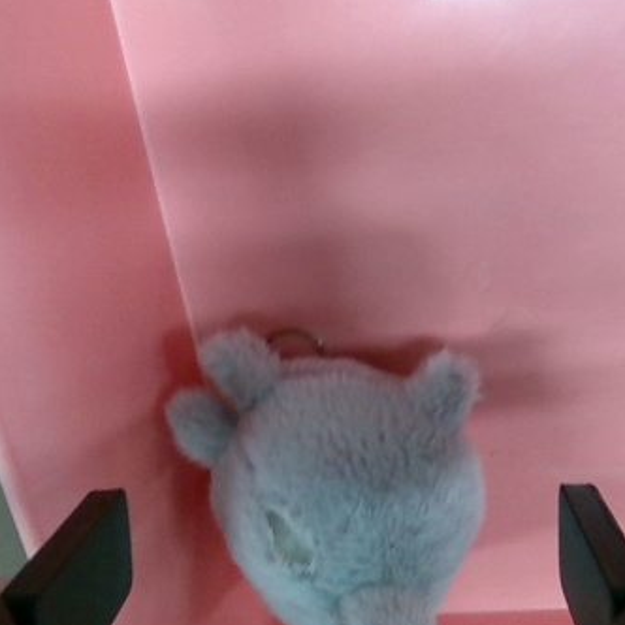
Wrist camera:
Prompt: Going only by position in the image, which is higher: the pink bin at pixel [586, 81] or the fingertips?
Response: In the image, the pink bin at pixel [586, 81] appears higher than the fingertips.

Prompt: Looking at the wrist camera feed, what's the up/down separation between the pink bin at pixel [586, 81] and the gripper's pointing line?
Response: Roughly 0.099 m up.

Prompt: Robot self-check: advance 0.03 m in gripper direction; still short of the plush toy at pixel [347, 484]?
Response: yes

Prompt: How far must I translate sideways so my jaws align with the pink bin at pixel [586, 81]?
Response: Roughly 0.072 m right.

